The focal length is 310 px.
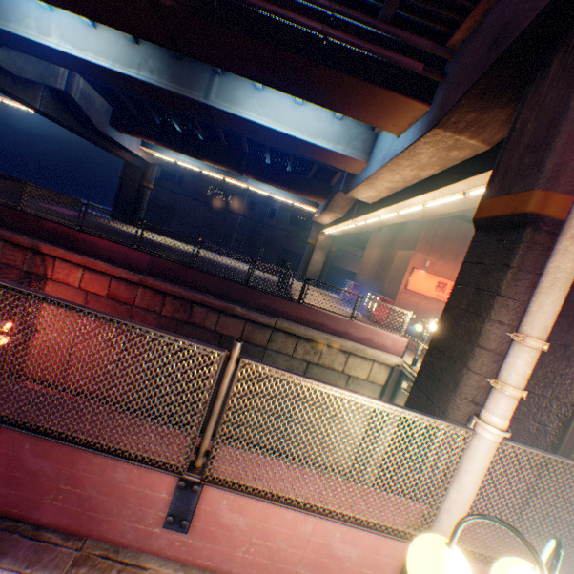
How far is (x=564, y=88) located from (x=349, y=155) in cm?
939

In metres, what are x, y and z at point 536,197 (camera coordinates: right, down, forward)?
(3.42, -1.23, 4.21)

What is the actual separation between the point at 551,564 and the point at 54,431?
10.9 ft

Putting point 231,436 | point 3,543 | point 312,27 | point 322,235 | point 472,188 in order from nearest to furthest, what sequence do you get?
point 3,543
point 312,27
point 472,188
point 231,436
point 322,235

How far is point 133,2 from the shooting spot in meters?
7.63

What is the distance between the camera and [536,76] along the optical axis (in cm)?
495

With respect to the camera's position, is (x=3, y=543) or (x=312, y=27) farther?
(x=312, y=27)

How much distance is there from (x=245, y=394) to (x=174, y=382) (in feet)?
10.5

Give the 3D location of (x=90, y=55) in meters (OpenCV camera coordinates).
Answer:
(-8.02, -9.42, 12.30)

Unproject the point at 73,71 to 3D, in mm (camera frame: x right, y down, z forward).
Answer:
(-9944, -10079, 14090)

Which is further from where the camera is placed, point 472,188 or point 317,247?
point 317,247

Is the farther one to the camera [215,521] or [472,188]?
[472,188]

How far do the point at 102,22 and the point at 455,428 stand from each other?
1317 centimetres

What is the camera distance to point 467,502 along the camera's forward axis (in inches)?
104

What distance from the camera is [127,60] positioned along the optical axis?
12.4 metres

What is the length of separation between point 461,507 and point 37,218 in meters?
16.4

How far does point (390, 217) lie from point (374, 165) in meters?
4.02

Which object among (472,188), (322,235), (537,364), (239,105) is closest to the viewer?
(537,364)

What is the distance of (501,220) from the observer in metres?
4.75

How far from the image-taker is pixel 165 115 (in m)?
22.0

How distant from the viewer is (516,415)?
14.8ft

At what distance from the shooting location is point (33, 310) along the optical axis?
13136mm

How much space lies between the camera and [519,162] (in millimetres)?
4691
